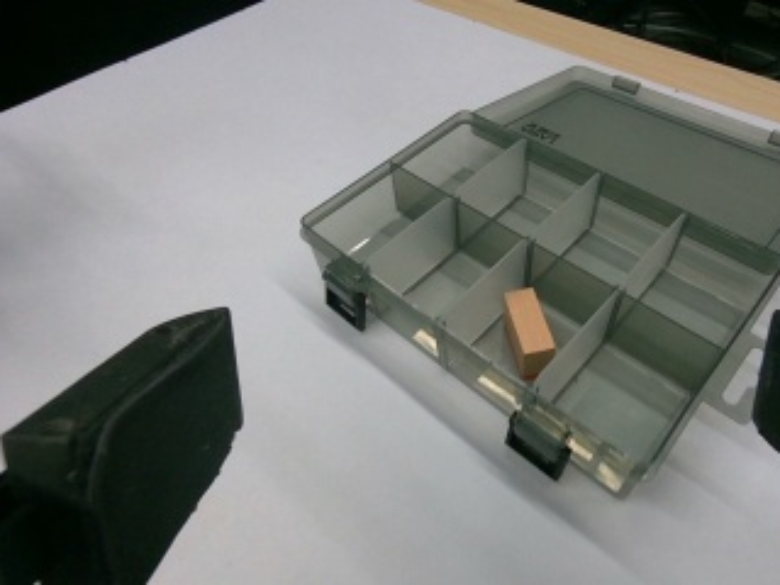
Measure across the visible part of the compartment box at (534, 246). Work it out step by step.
Physical size ≈ 20.4 cm
Edges: (368, 175), (755, 341)
Size in pixels = √((755 - 368)² + (341 - 175)²) = 421 px
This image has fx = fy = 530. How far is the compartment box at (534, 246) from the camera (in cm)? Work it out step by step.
Depth = focal length · physical size / size in pixels = 530 · 20.4 / 421 = 25.7 cm
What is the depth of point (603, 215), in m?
0.303
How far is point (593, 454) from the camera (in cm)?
20.1
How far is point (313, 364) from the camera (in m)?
0.262
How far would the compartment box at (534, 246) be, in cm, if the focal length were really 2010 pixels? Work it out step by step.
Depth = focal length · physical size / size in pixels = 2010 · 20.4 / 421 = 97.4 cm
